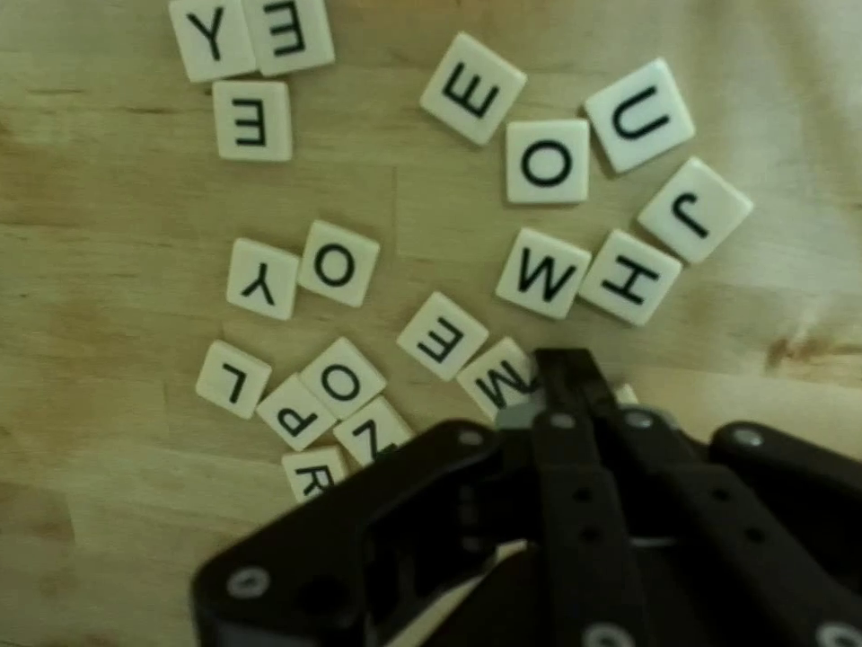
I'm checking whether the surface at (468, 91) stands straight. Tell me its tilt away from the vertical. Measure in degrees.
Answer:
89 degrees
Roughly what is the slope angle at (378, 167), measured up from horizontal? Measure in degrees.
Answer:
0 degrees
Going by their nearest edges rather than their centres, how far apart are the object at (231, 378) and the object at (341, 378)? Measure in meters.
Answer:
0.010 m
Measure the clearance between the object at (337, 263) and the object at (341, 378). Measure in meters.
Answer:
0.011 m
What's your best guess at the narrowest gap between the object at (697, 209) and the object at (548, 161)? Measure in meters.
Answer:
0.014 m
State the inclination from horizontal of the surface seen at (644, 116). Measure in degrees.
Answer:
0 degrees
